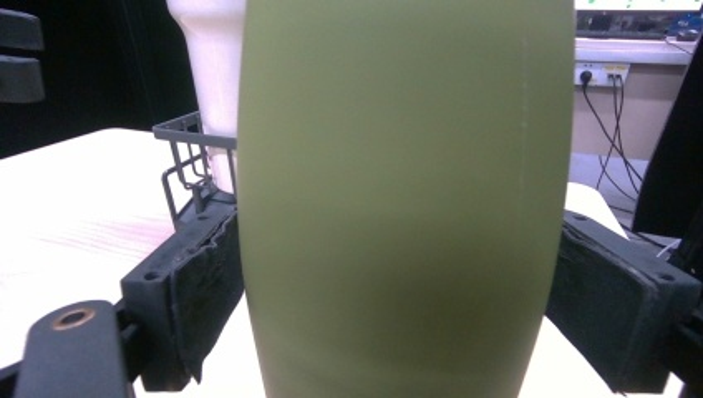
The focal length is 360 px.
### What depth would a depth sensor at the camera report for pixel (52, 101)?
That's 123 cm.

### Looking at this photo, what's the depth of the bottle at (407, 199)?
Somewhere near 5 cm.

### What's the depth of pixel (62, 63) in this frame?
Somewhere near 124 cm.

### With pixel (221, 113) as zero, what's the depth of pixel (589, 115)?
Around 107 cm deeper.

